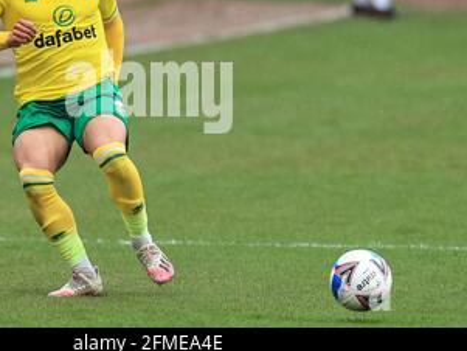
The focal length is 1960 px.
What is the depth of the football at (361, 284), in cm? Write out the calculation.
Opposite edges: (329, 281), (393, 281)
True size ~ 29.3 cm
Size in the image = 393 - 329 = 64 px
Distance = focal length * true size / size in the image = 1960 * 29.3 / 64 = 897.3 cm
